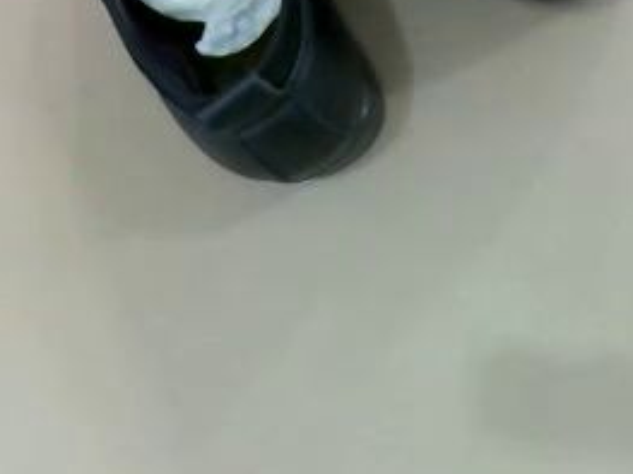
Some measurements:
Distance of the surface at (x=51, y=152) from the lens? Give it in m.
roughly 0.409 metres

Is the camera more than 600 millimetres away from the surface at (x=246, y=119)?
no

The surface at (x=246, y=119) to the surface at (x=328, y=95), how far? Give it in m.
roughly 0.032 metres

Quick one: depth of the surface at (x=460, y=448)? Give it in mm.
roughly 344 millimetres

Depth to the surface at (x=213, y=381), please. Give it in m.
roughly 0.380 metres

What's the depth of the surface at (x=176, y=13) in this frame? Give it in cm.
roughly 32.4 centimetres

